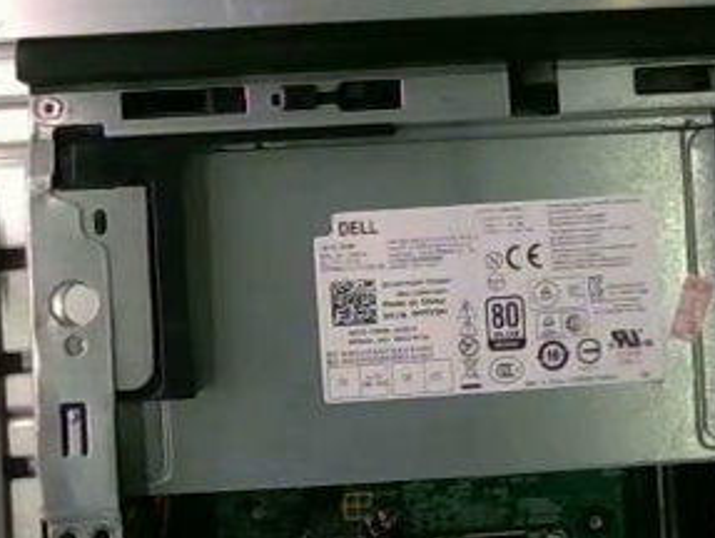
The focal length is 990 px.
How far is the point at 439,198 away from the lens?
0.224m

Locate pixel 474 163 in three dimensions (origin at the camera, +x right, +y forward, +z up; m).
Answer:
(0.026, 0.224, 0.024)

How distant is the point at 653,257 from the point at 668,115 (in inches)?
1.27

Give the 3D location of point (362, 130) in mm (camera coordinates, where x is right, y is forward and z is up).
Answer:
(1, 217, 31)

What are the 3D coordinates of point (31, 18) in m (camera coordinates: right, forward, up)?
(-0.125, 0.366, 0.096)

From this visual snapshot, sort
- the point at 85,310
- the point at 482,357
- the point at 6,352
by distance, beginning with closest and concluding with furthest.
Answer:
the point at 85,310 → the point at 482,357 → the point at 6,352

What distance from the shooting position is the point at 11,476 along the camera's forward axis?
374 mm

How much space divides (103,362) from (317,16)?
0.689ft

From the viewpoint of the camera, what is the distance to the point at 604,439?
0.231m

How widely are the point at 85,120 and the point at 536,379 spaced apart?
115 mm

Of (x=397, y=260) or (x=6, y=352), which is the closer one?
(x=397, y=260)

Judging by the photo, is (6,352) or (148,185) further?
(6,352)

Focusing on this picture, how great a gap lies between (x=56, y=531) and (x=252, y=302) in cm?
6.3

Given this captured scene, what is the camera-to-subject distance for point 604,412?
0.230 meters

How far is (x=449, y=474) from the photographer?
0.228m

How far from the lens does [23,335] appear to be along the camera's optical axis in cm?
37.2

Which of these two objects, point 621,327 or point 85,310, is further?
point 621,327

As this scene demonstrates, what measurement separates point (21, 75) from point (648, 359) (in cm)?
15.2

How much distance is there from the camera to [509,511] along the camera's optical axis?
374 mm

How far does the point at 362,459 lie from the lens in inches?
8.88

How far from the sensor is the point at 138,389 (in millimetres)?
210

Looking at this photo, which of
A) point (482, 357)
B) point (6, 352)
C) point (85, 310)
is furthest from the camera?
point (6, 352)

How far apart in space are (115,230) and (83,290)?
14 millimetres
